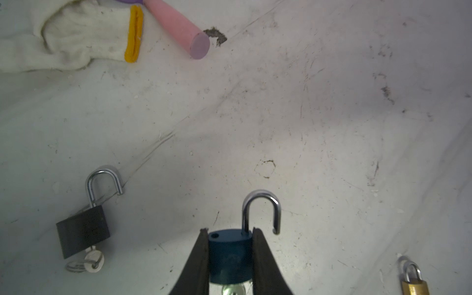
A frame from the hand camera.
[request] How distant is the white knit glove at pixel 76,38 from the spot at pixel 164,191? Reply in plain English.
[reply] The 3D distance between the spot at pixel 164,191 and the white knit glove at pixel 76,38 comes to 0.177 m.
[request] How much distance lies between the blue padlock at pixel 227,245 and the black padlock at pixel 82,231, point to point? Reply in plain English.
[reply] The straight-line distance between the blue padlock at pixel 227,245 and the black padlock at pixel 82,231 is 0.139 m.
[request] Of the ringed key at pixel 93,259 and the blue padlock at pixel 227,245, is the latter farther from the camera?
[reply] no
